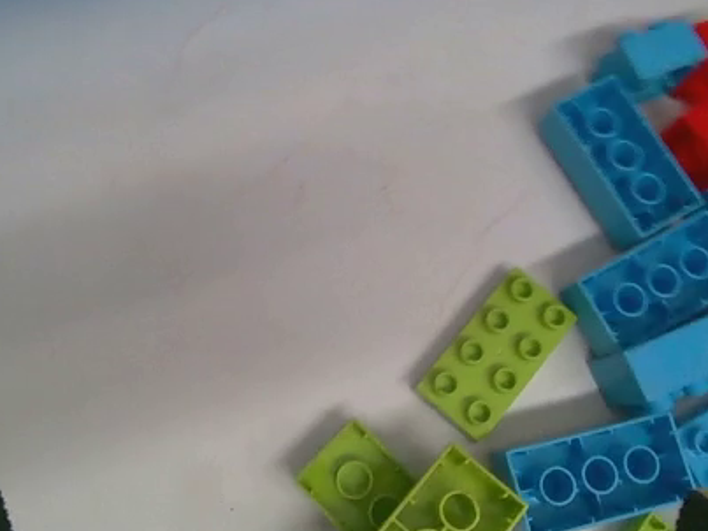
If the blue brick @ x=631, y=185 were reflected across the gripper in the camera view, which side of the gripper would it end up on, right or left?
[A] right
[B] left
B
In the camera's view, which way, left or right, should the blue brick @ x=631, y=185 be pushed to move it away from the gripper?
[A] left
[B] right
B
